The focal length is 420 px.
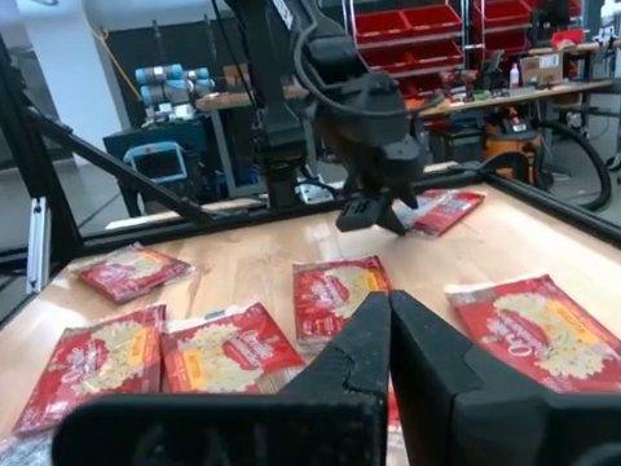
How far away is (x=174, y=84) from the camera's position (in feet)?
8.51

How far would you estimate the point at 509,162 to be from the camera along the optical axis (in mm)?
728

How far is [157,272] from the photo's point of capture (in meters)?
0.57

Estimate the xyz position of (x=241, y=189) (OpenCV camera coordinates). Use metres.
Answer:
(-0.452, -0.286, 2.811)

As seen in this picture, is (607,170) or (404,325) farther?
(607,170)

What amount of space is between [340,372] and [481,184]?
736mm

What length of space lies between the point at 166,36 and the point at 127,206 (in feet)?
7.92

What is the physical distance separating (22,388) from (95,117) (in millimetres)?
5281

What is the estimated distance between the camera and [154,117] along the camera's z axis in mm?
2706

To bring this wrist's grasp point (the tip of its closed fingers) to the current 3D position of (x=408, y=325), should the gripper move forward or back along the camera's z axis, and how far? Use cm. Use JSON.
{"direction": "back", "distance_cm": 2.6}

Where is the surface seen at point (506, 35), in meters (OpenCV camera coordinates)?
(1.807, -1.821, 3.703)

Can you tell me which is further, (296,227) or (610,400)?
(296,227)

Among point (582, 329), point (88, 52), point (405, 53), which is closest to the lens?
point (582, 329)

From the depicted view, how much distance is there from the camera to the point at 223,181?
2853 mm

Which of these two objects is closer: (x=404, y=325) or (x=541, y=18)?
(x=404, y=325)

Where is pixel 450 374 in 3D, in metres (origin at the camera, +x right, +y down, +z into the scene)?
(0.021, 0.021, 0.061)

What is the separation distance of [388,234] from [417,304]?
0.50m

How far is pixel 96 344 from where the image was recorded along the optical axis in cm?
43.2

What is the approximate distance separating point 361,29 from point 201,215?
12.485ft

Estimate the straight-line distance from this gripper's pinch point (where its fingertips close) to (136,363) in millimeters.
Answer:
348

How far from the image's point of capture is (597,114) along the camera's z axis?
124.49 inches

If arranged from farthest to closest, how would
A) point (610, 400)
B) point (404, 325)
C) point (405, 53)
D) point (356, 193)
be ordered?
1. point (405, 53)
2. point (356, 193)
3. point (404, 325)
4. point (610, 400)

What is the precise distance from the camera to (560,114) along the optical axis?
10.967ft

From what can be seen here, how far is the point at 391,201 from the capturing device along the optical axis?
0.56 metres

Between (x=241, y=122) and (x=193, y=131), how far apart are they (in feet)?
0.98

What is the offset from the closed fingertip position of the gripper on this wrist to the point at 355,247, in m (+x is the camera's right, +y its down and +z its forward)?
(0.042, 0.002, 0.462)

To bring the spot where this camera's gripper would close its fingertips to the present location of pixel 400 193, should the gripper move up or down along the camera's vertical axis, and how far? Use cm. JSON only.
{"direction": "up", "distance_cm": 7.6}
